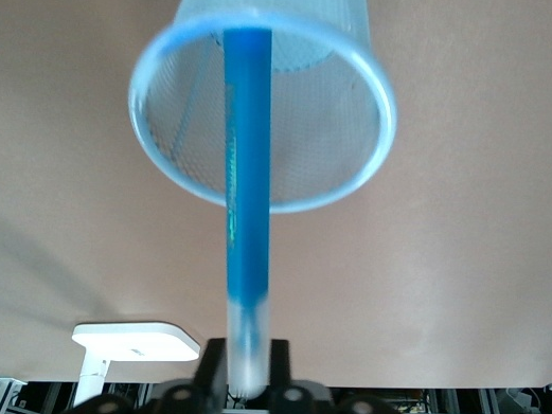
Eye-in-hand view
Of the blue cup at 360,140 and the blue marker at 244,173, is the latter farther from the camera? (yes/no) No
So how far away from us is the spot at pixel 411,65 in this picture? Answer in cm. Roughly 22.3 cm.
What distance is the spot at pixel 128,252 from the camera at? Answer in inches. Looks like 15.9 in.
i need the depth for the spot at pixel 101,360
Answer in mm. It's 601 mm away.
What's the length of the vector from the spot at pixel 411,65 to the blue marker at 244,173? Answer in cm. Approximately 14.6 cm.
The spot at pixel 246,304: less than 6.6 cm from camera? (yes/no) No
